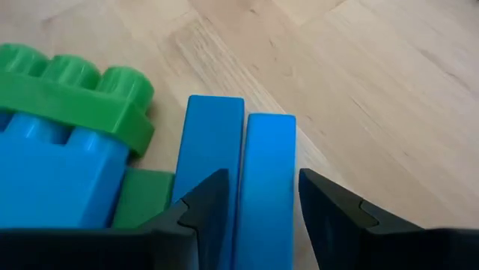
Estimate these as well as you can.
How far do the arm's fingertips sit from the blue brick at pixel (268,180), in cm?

0.2 cm

